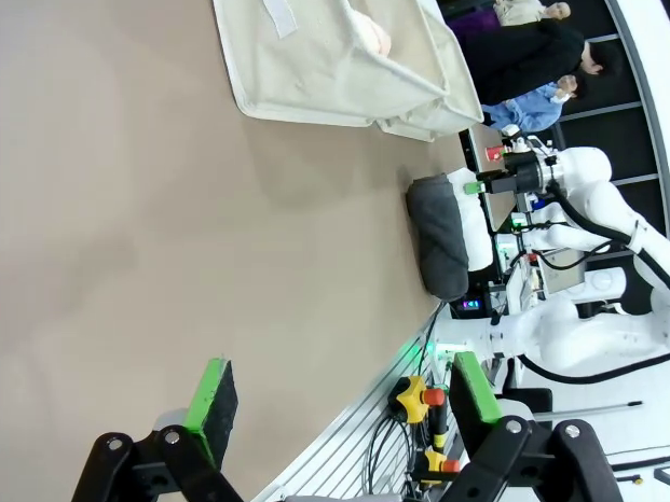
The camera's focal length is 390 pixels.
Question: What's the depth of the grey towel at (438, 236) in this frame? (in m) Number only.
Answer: 0.607

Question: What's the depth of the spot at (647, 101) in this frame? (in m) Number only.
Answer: 2.873

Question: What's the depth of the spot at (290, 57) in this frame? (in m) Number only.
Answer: 0.310

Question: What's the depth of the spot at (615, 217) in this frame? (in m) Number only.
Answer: 0.578

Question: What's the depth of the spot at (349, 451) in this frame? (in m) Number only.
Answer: 0.631

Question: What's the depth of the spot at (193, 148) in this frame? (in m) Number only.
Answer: 0.295

